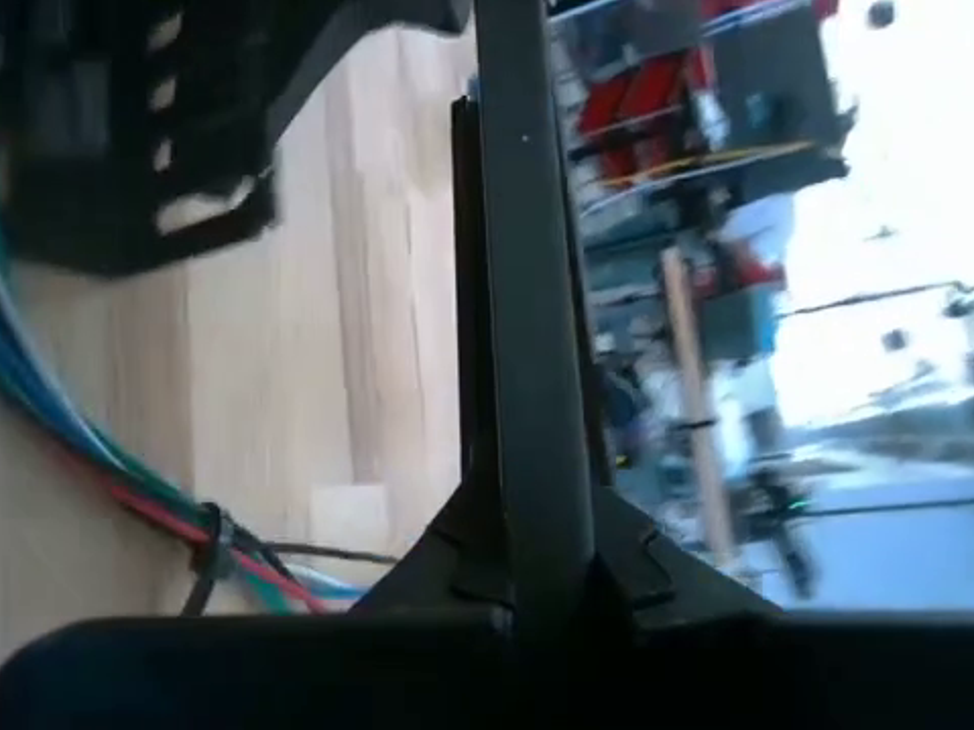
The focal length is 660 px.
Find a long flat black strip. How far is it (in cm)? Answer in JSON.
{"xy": [519, 303], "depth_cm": 8.0}
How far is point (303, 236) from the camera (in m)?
0.221
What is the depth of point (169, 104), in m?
0.128
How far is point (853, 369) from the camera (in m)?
2.692
